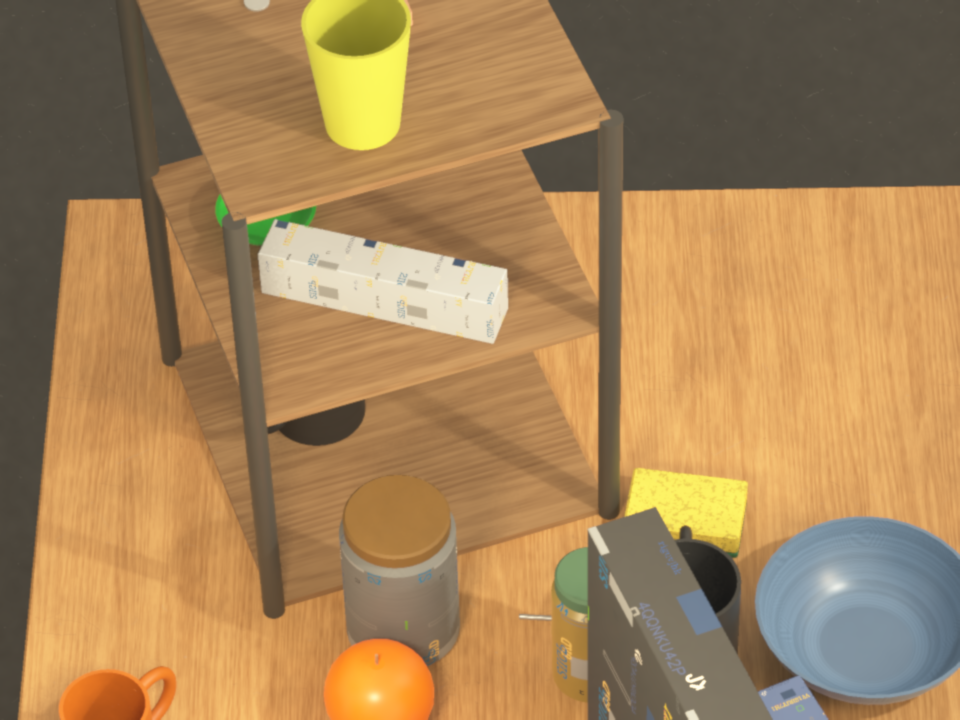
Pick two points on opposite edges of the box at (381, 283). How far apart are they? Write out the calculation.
Physical size ~ 5.7 cm
Edge pixels: (374, 317), (390, 245)
Size in the image = sqrt((390 - 374)**2 + (317 - 245)**2) = 74 px
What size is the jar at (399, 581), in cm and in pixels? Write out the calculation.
Physical size ~ 13.1 cm
Edge pixels: (395, 475), (402, 643)
Size in the image = sqrt((402 - 395)**2 + (643 - 475)**2) = 168 px
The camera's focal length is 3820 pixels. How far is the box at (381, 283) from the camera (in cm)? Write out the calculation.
Depth = focal length * physical size / size in the image = 3820 * 5.7 / 74 = 294.2 cm
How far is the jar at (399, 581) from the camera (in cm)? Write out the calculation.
Depth = focal length * physical size / size in the image = 3820 * 13.1 / 168 = 297.9 cm
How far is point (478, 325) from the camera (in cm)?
286.7
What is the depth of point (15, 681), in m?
3.745
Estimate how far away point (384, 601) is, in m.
2.889
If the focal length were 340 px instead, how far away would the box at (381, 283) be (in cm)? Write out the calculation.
Depth = focal length * physical size / size in the image = 340 * 5.7 / 74 = 26.2 cm
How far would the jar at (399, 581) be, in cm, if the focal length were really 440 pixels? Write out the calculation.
Depth = focal length * physical size / size in the image = 440 * 13.1 / 168 = 34.3 cm
